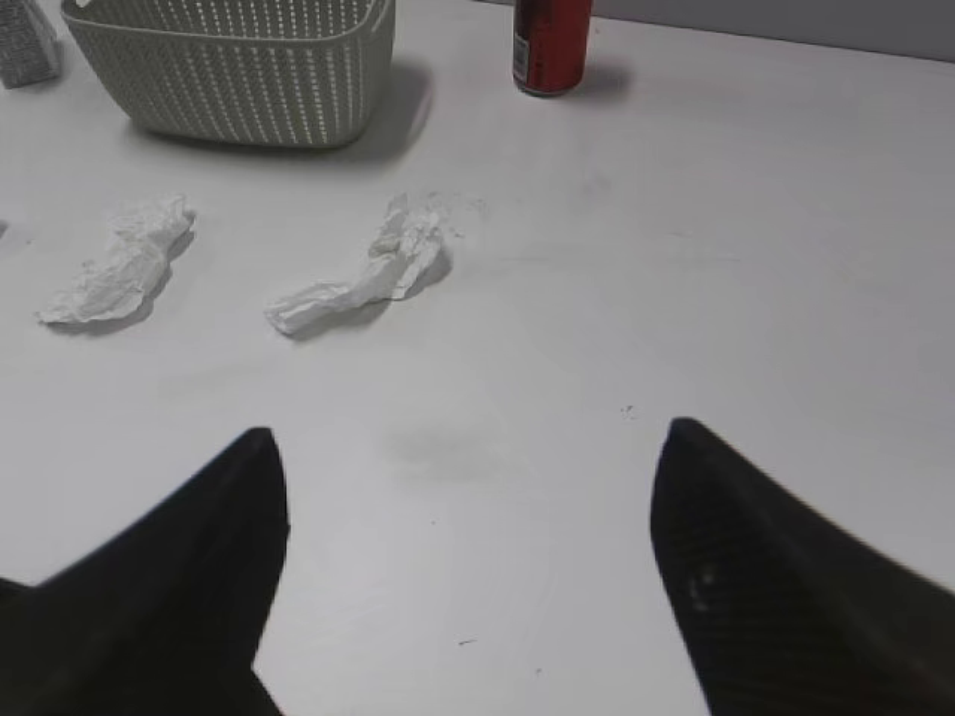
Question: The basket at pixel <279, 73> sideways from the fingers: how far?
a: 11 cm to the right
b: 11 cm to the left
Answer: b

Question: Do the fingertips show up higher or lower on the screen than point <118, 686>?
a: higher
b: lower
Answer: a

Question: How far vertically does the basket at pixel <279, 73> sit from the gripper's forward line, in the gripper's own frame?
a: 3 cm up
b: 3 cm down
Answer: a

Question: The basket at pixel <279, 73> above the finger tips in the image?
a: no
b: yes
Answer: b

